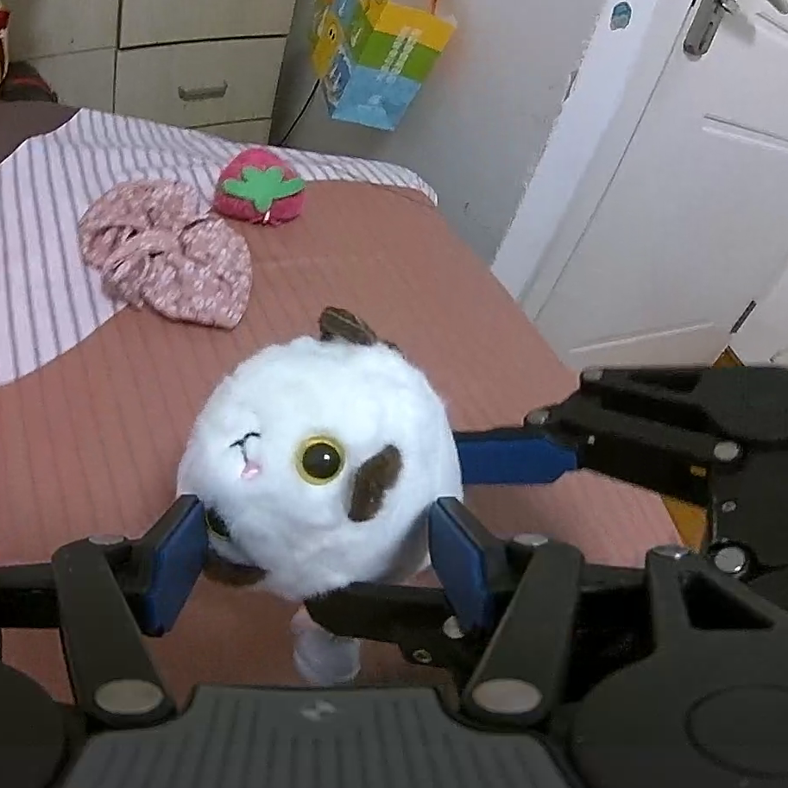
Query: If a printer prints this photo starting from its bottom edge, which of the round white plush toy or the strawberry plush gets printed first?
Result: The round white plush toy
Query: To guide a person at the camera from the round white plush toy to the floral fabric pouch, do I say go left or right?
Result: Left
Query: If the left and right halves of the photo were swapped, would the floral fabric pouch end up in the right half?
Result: Yes
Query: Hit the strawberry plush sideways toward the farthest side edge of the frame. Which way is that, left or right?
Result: Right
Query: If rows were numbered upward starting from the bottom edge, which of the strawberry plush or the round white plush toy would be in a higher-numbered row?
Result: The strawberry plush
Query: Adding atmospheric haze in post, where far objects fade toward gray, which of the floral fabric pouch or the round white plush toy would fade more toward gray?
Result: The floral fabric pouch
